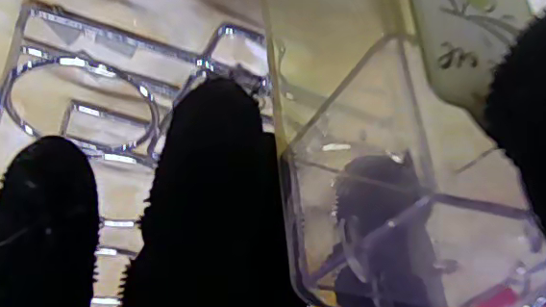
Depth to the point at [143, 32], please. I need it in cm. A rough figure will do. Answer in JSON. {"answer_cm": 20}
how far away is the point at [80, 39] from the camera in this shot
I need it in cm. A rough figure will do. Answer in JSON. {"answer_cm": 20}
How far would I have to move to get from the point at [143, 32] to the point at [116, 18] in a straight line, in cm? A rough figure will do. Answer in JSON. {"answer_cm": 1}
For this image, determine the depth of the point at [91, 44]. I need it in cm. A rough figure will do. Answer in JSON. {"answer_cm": 21}
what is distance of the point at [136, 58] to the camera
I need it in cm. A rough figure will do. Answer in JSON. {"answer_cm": 21}
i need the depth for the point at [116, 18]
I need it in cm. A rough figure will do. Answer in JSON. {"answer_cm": 20}
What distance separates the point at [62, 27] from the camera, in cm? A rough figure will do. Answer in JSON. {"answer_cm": 20}
